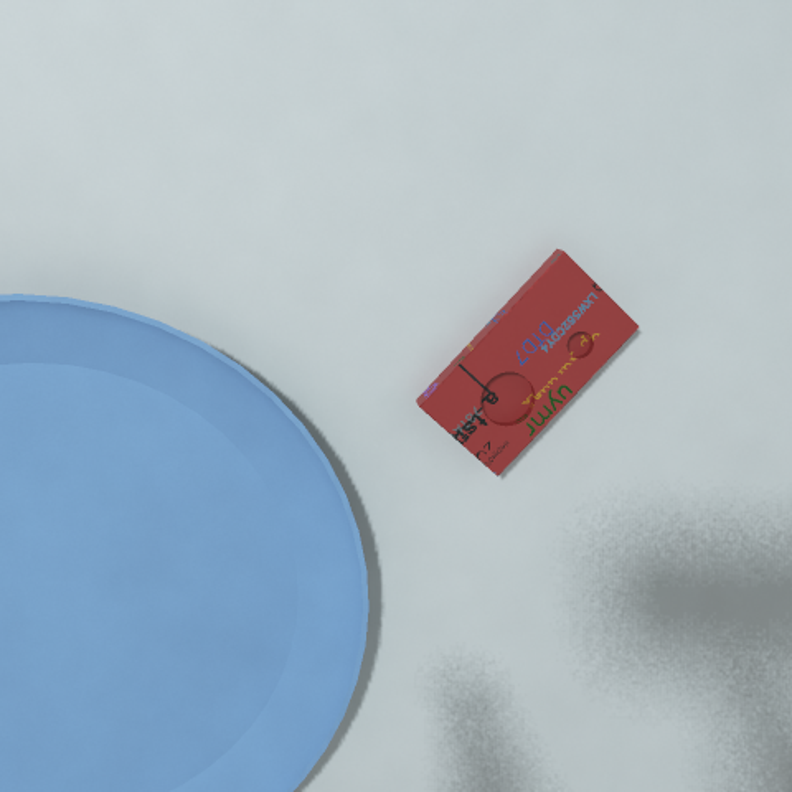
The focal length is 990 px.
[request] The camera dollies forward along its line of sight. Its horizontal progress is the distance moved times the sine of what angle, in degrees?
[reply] approx. 15°
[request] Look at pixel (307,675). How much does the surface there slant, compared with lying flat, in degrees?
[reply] approx. 25°
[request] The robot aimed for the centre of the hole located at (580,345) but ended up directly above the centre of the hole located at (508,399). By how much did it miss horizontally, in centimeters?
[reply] approx. 3.1 cm
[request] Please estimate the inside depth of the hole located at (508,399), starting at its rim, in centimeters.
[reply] approx. 0.4 cm
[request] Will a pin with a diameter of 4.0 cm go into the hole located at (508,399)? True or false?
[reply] false
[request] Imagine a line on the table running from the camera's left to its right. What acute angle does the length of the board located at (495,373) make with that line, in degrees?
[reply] approx. 47°
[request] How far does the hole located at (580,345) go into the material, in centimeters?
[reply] approx. 0.4 cm
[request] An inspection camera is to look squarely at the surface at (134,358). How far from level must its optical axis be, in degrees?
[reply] approx. 65°
